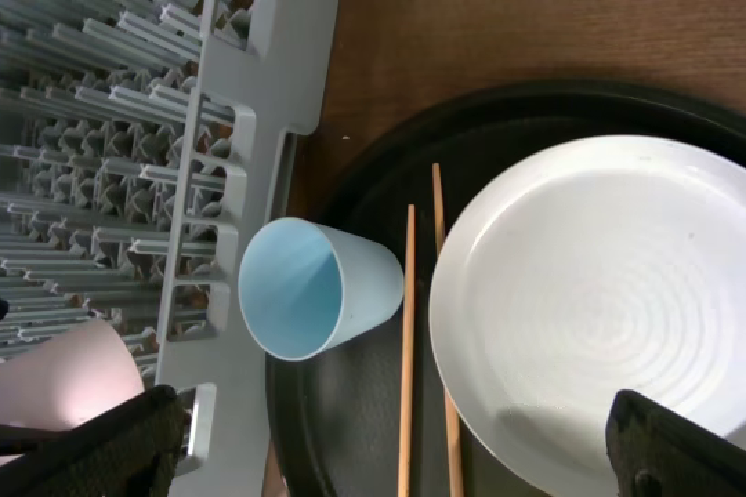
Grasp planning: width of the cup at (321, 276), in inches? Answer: Approximately 3.6 in.
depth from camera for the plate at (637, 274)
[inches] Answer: It's about 9.1 in away.
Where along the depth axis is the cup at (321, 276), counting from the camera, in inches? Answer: It's 11.6 in away.
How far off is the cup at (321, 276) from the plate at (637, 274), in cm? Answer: Around 18.5 cm, point to point.
